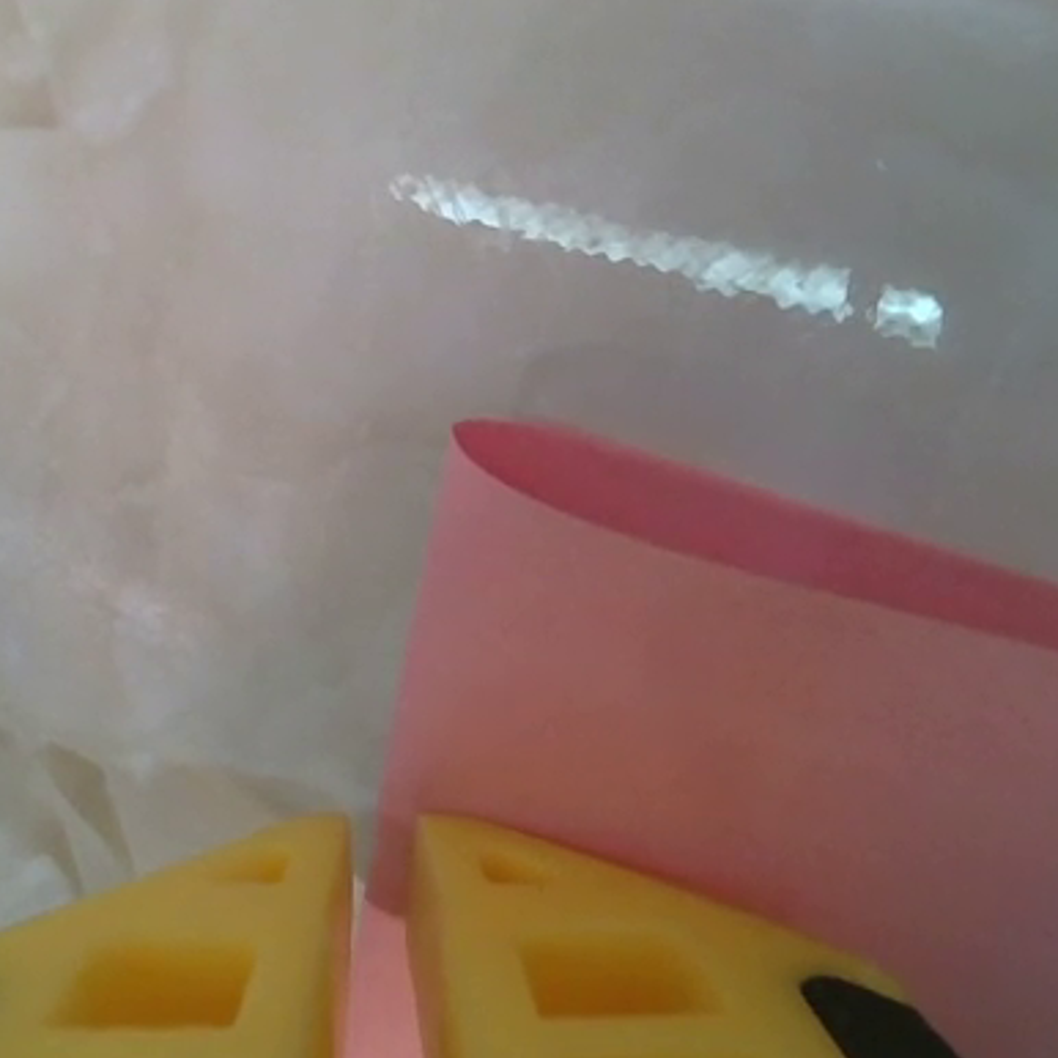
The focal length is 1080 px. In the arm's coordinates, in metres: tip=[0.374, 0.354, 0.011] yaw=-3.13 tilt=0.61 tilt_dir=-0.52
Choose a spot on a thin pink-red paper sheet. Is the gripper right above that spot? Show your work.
Thin pink-red paper sheet: at (971, 771)
Spot straight below the gripper: (395, 860)
Offset right in the image ≈ 0.043 m
Offset up in the image ≈ 0.019 m
Image right, in the arm's axes = (cos(yaw), sin(yaw)) = (cos(-3.13), sin(-3.13)) = (-1.000, -0.012)
Image up, in the arm's axes = (-sin(yaw), cos(yaw)) = (0.012, -1.000)
Move = offset right × image right + offset up × image up = 0.043 × (-1.000, -0.012) + 0.019 × (0.012, -1.000) = (-0.043, -0.020) m
Goal = tip + move = (0.374, 0.354) + (-0.043, -0.020) = (0.331, 0.334) m
Distance to move = √((-0.043)² + (-0.020)²) = 0.047 m
Lined up (within 0.02 m)? 0.047 ≥ 0.02, so no
